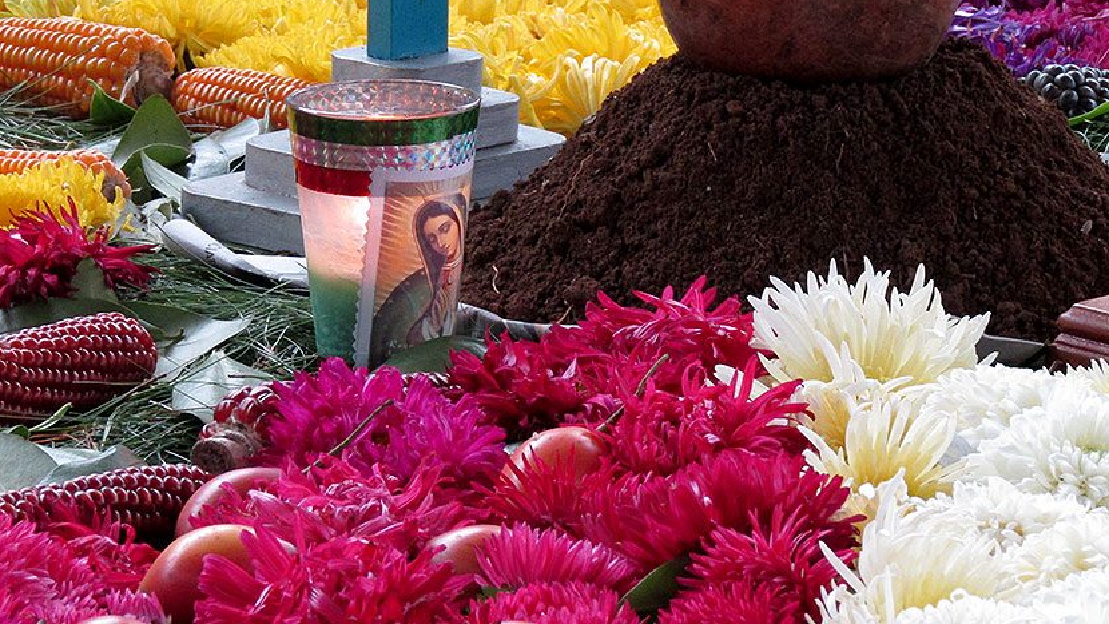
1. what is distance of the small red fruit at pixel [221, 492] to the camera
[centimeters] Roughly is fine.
About 74cm.
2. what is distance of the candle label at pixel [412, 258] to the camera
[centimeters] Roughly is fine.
About 95cm.
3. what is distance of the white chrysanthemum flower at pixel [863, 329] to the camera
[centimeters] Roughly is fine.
About 78cm.
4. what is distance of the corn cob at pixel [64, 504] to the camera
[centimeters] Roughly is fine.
About 76cm.
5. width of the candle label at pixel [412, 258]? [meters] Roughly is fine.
About 0.04m.
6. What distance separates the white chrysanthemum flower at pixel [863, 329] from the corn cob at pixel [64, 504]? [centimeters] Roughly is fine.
Best guess: 27cm.
